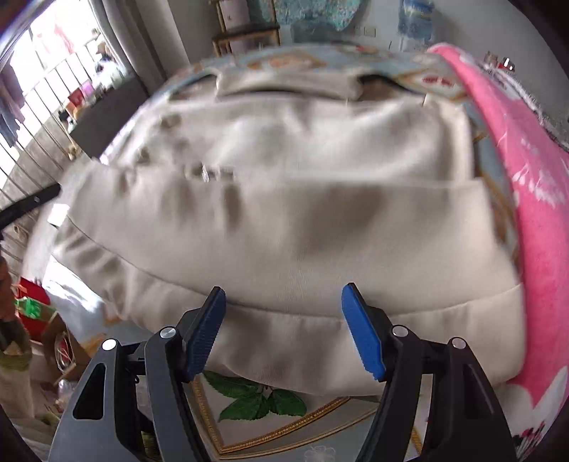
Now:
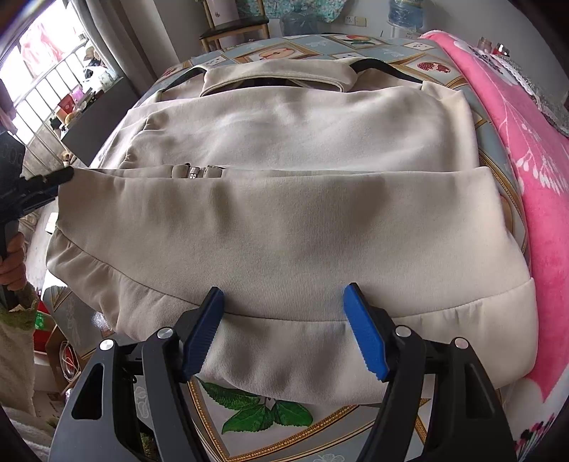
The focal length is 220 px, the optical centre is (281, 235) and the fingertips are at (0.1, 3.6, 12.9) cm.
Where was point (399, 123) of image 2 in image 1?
[400, 136]
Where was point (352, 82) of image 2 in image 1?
[358, 95]
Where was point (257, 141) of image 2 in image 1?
[265, 148]
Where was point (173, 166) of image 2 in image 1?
[185, 166]
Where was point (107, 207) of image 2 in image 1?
[119, 199]
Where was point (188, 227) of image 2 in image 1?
[197, 223]
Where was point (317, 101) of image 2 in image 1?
[323, 111]
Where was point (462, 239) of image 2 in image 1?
[454, 245]
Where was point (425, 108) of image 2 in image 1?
[425, 122]
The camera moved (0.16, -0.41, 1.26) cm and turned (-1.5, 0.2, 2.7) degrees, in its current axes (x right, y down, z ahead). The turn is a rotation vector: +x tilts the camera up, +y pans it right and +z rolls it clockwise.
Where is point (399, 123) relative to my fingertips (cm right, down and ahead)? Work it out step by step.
Match in image 1: (400, 136)
Lens distortion: too large to triangulate
Depth ≈ 15.5 cm
Right of the camera ≈ 10.5 cm
Down from the camera ≈ -10.0 cm
Offset = (right, down, depth) - fingertips = (10.5, -10.0, 15.5) - (0.1, 3.6, 12.9) = (10.4, -13.6, 2.6) cm
Between the fingers? no
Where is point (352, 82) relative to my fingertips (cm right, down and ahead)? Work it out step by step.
Match in image 1: (358, 95)
Lens distortion: too large to triangulate
Depth ≈ 20.4 cm
Right of the camera ≈ 8.4 cm
Down from the camera ≈ -18.2 cm
Offset = (right, down, depth) - fingertips = (8.4, -18.2, 20.4) - (0.1, 3.6, 12.9) = (8.3, -21.8, 7.5) cm
Between the fingers? no
